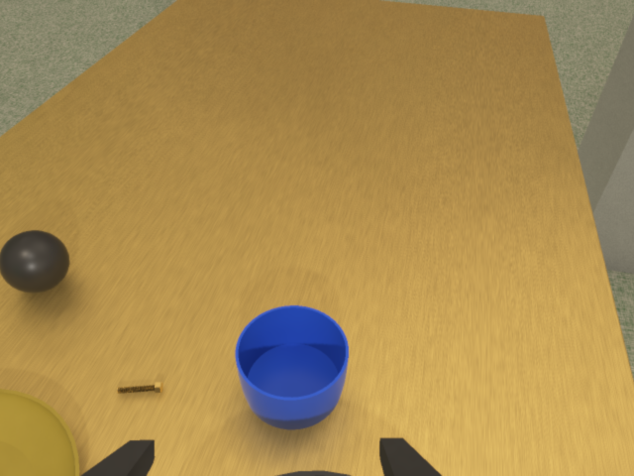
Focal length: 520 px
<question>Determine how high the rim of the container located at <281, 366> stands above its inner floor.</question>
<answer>0.044 metres</answer>
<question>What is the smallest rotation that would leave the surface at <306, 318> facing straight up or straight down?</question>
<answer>89°</answer>
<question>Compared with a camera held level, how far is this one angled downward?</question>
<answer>42°</answer>
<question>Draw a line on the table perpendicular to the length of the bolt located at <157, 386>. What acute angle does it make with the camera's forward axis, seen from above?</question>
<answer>5°</answer>
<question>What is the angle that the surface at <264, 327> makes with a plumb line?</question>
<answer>2°</answer>
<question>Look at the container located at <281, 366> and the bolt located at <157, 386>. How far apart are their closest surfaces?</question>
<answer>0.062 metres</answer>
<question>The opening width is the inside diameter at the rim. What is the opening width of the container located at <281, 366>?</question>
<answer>0.079 metres</answer>
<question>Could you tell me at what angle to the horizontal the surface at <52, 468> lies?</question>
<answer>20°</answer>
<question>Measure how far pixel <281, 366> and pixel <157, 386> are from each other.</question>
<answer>0.098 metres</answer>
